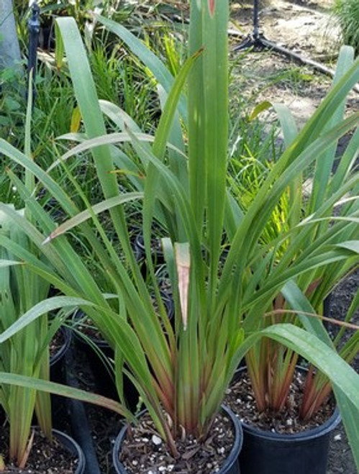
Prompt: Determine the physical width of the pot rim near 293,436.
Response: ~0.13 metres

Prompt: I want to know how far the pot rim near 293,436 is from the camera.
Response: ~1.59 metres

